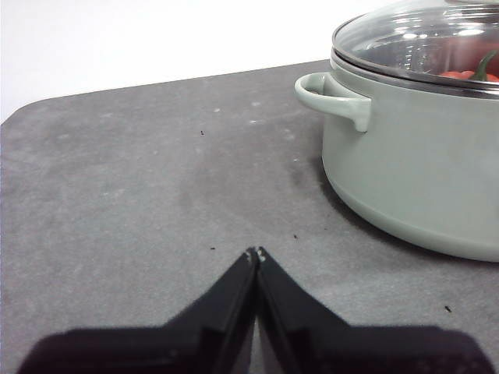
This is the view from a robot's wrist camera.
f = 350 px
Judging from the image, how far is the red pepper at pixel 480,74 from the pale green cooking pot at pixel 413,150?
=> ~162 mm
